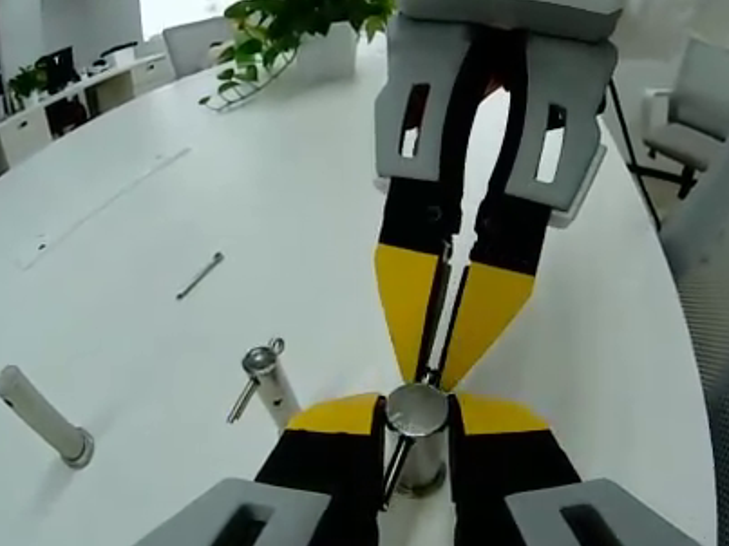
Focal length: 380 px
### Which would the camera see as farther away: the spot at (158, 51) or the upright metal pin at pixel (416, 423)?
The spot at (158, 51) is further.

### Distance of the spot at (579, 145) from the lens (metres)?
Close to 0.10 m.

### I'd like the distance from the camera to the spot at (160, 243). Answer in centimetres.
That's 31 cm.

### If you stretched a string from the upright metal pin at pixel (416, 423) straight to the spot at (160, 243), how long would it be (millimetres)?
About 287 mm, straight-line.

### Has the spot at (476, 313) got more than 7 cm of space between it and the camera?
yes

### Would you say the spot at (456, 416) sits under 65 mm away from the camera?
no

